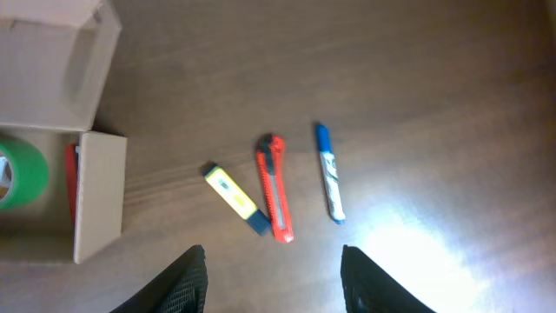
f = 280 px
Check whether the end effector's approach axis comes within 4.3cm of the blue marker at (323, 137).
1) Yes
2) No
2)
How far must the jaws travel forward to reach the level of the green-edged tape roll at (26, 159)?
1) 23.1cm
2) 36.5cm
1)
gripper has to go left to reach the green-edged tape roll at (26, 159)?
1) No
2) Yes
2)
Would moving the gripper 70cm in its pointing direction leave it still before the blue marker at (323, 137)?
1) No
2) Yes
1)
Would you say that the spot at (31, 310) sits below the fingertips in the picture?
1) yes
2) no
1)
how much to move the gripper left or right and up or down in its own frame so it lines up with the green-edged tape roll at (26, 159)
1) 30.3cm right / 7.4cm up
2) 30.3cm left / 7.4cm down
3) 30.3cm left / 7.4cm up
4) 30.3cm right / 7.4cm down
2)
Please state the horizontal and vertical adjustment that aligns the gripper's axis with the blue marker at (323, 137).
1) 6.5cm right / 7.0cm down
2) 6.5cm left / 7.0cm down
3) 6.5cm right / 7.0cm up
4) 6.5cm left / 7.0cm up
1)
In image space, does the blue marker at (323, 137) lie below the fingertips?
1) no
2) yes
1)
